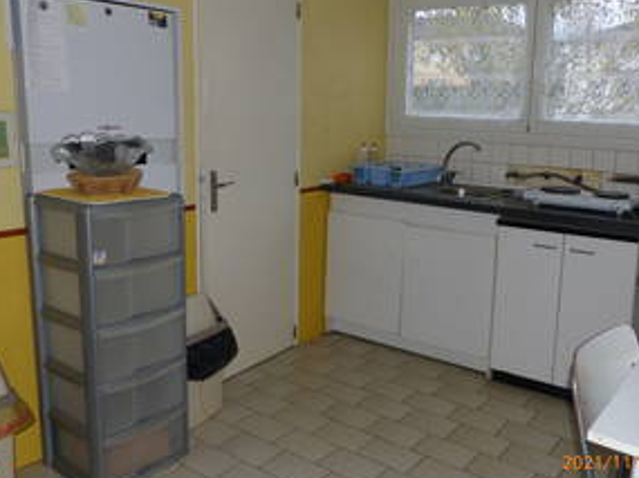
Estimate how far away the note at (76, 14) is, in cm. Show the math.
Edges: (76, 2), (76, 25)
Physical span ≈ 7.8 cm
Span in the image = 25 - 2 = 23 px
Focal length ≈ 580 px
Depth = focal length · physical span / span in the image = 580 · 7.8 / 23 = 196.7 cm
